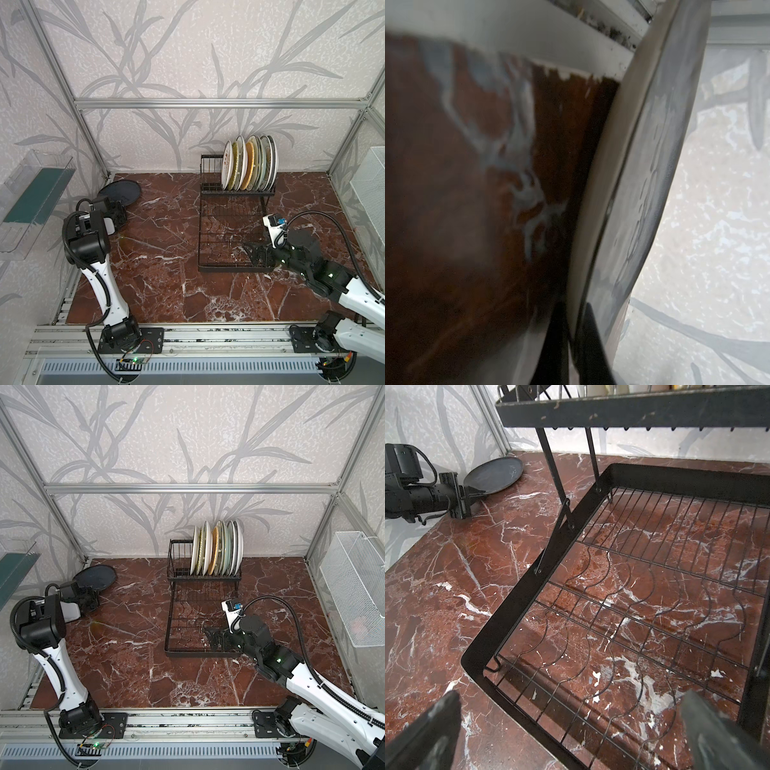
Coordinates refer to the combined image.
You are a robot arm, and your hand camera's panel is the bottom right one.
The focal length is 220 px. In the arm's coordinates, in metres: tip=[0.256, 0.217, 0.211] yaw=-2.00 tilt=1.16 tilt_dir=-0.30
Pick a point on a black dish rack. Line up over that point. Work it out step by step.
Black dish rack: pixel (521, 593)
Going straight down, the gripper lands at: (620, 741)
Gap right in the picture: about -0.117 m
Gap up in the picture: about 0.164 m
Picture right, in the arm's axes = (cos(yaw), sin(yaw)) = (cos(-2.00), sin(-2.00)) = (-0.416, -0.909)
Picture up, in the arm's axes = (-sin(yaw), cos(yaw)) = (0.909, -0.416)
Move = gap right * picture right + gap up * picture up = -0.117 * (-0.416, -0.909) + 0.164 * (0.909, -0.416) = (0.198, 0.038) m
New position = tip + move = (0.256, 0.217) + (0.198, 0.038) = (0.454, 0.255) m
Distance to move = sqrt(0.198^2 + 0.038^2) = 0.202 m
Lined up before the move (within 0.02 m)? 0.202 >= 0.02, so no
